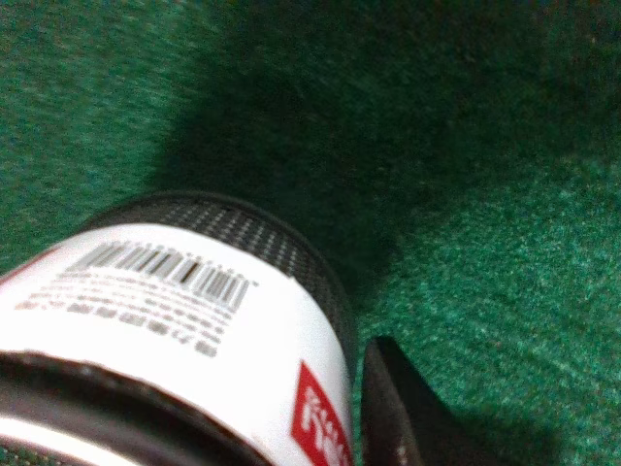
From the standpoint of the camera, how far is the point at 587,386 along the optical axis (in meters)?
0.19

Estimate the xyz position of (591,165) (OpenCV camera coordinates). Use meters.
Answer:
(0.078, -0.018, 0.165)

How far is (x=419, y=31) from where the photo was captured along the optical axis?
16.2cm

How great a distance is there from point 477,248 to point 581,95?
0.166 ft

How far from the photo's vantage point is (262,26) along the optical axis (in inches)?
6.69

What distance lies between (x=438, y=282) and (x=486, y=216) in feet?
0.08

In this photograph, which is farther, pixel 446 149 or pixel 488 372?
pixel 488 372

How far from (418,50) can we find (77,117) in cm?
10.8

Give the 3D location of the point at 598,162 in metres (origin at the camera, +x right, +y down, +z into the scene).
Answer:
(0.080, -0.019, 0.165)

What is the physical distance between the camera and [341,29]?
166 millimetres

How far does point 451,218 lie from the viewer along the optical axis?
0.583ft

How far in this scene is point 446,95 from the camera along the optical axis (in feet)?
0.55

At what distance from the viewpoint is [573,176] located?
0.548 ft

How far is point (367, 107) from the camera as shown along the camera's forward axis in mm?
171

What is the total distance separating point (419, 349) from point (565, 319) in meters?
0.04
